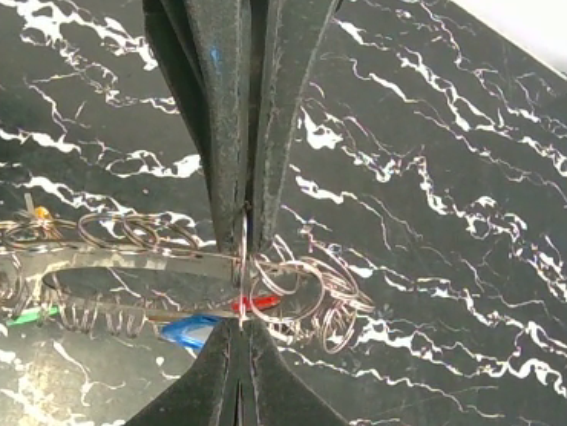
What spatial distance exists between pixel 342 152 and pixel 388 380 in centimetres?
21.7

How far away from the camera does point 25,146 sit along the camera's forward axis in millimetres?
429

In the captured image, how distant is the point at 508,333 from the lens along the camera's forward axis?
646 millimetres

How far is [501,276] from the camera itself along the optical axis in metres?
0.658

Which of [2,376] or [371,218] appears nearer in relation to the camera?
[2,376]

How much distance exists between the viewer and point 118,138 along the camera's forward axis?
0.467 meters

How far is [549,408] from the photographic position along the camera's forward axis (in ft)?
2.150

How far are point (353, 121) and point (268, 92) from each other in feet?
1.531

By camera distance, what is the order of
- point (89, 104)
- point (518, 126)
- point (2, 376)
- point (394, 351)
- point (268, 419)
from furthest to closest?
point (518, 126), point (394, 351), point (89, 104), point (2, 376), point (268, 419)

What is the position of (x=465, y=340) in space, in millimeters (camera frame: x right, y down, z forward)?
(183, 130, 611)

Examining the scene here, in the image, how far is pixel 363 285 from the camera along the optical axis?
1.838ft

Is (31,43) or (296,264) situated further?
(296,264)

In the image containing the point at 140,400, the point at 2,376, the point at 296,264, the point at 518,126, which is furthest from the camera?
the point at 518,126

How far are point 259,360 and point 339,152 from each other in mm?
478

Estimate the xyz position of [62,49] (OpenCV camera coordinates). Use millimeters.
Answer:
(-170, -125, 459)

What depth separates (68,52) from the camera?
1.514 feet

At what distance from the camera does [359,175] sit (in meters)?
0.584

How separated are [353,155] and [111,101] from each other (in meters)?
0.234

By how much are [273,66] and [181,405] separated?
0.079m

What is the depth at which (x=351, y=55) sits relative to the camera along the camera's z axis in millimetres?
612

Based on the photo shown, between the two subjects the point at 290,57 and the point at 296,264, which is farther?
the point at 296,264

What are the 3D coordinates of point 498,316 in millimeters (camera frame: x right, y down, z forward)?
(228, 110, 644)

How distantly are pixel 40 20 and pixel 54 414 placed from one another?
29.2 cm
